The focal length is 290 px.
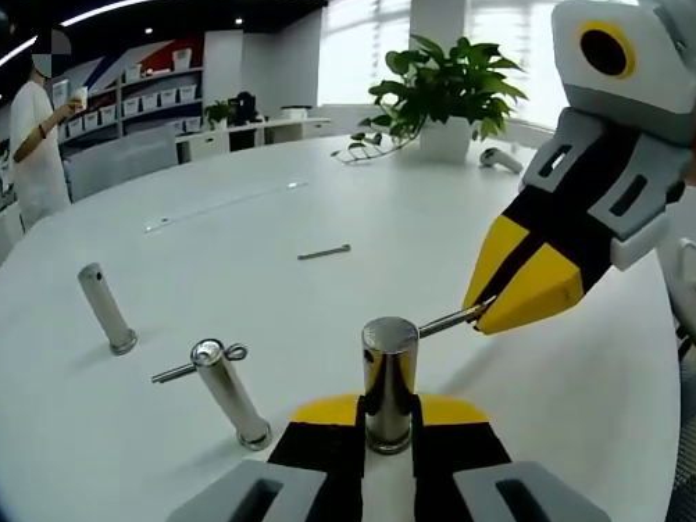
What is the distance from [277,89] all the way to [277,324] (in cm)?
541.8

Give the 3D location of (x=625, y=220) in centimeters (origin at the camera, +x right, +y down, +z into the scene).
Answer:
(10.1, -1.6, 7.1)

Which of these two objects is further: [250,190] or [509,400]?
[250,190]

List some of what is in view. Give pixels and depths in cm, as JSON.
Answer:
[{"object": "cotter pin", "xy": [214, 357], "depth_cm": 9.0}]

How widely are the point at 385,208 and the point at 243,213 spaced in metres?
0.194

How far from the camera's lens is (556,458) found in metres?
0.094

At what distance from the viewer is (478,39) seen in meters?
1.786

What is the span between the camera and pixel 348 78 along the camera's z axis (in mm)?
3252

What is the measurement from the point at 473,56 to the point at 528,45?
183.9 cm

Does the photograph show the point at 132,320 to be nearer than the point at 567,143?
No

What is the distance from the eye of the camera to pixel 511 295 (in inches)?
4.06

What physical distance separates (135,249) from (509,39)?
8.738 ft

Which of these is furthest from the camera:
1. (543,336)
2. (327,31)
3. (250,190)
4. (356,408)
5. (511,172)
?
(327,31)

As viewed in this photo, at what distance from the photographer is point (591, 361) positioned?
144mm

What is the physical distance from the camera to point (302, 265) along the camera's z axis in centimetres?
26.4

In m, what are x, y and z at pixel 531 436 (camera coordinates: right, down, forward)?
(0.091, 0.091, 0.110)

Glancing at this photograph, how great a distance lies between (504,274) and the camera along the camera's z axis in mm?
116

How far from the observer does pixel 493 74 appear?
1.815 ft
